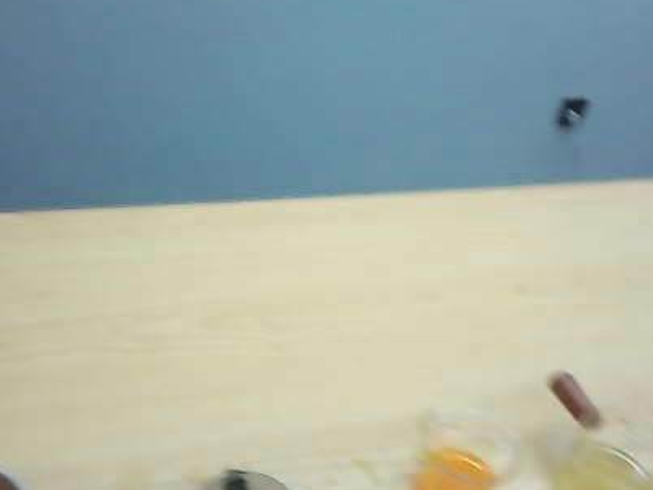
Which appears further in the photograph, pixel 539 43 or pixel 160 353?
pixel 539 43

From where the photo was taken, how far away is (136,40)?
1697 mm

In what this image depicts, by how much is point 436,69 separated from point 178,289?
5.172ft

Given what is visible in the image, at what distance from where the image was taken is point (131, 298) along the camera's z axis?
0.622 m

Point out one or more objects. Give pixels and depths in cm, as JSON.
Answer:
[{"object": "orange cup", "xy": [454, 485], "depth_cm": 44.3}]

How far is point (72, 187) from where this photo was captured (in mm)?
1848

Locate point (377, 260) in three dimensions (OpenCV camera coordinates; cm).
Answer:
(5.0, 1.5, 72.3)

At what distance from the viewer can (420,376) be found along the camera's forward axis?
1.926 feet

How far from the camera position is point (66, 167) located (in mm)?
1813

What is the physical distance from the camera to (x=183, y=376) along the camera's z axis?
55.2 cm

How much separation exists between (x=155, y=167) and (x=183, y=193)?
4.39 inches

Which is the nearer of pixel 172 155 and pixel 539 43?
pixel 172 155

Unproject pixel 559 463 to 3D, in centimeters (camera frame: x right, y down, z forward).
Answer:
(16.7, 15.6, 52.9)

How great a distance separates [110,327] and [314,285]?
184 millimetres

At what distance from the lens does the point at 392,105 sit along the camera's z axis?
206.9cm

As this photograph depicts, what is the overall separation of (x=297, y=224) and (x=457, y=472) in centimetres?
36.9

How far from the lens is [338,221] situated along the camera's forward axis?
77.5 centimetres

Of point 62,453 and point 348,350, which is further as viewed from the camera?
point 348,350
